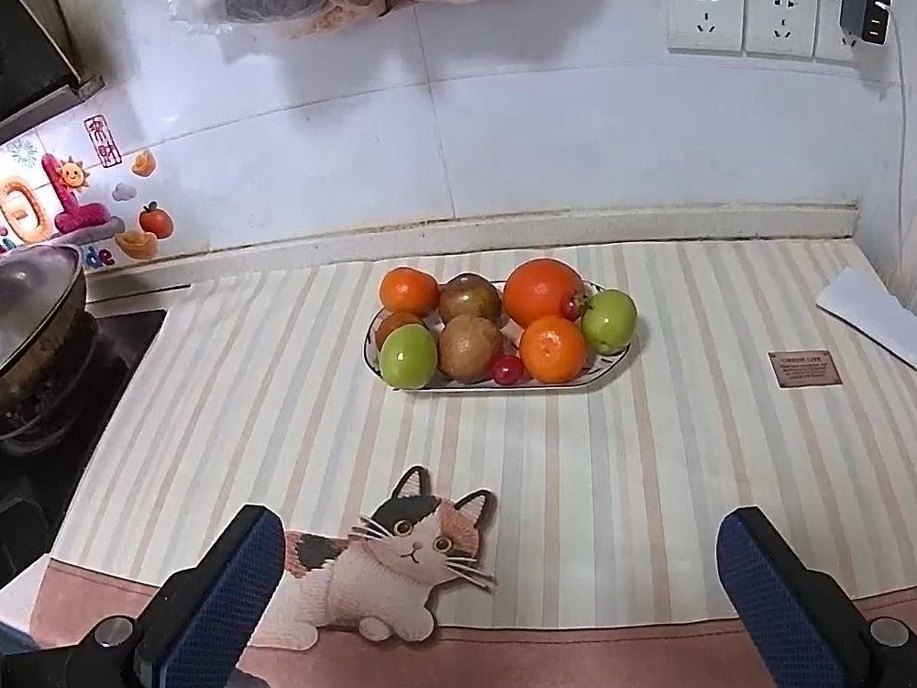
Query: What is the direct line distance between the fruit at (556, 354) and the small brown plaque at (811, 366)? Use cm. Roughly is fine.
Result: 28 cm.
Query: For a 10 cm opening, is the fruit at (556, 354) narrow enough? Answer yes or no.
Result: Yes.
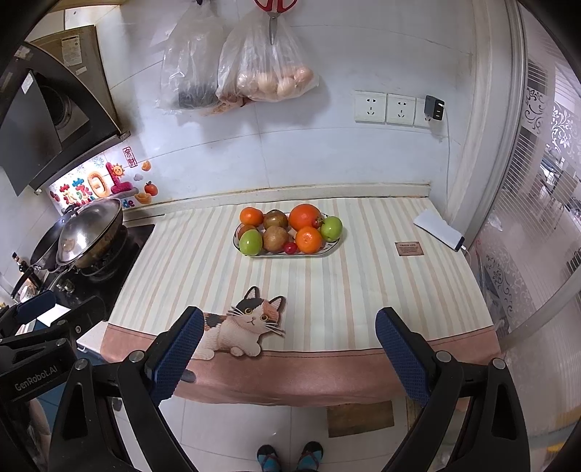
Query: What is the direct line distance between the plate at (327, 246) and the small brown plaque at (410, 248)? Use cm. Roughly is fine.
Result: 23 cm.
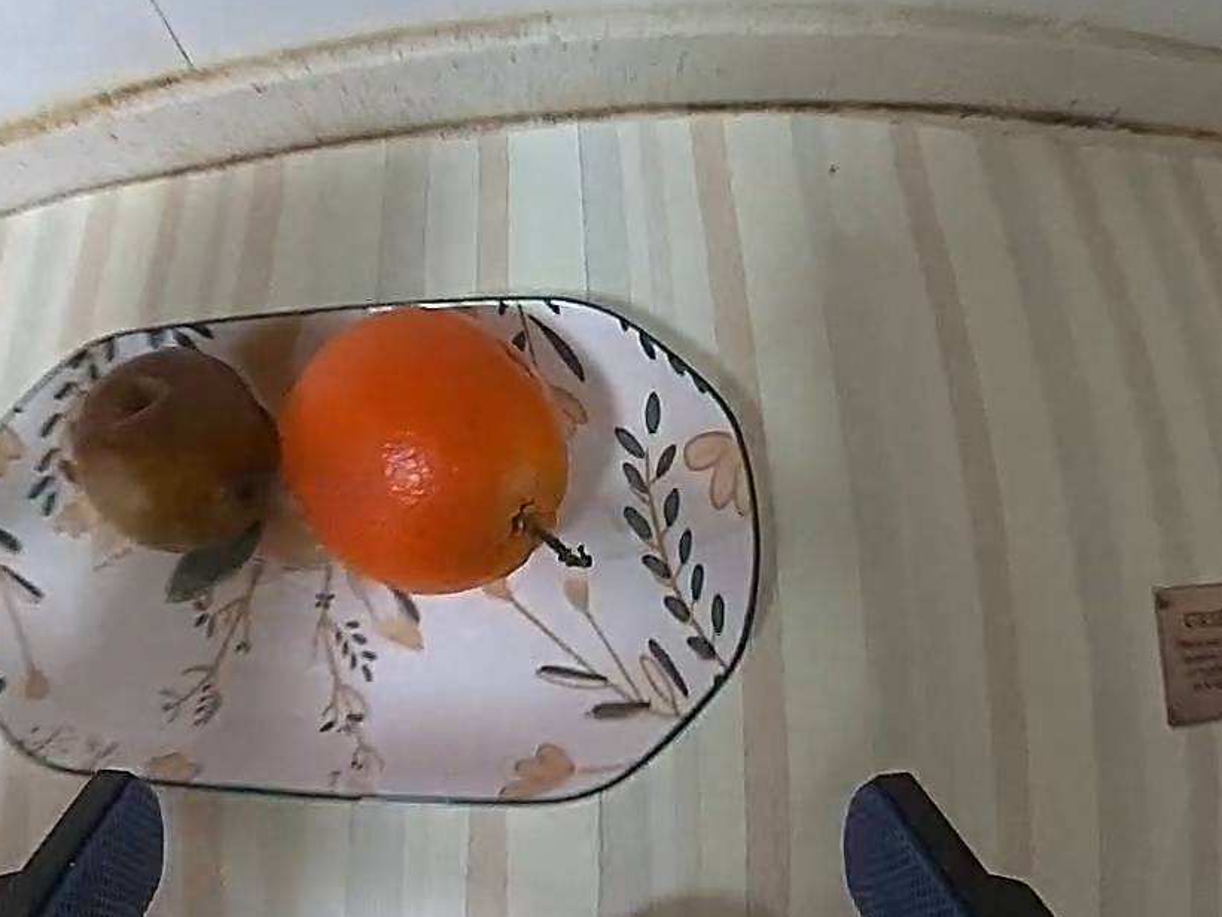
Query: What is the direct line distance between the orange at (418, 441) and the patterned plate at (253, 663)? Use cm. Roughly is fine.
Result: 11 cm.
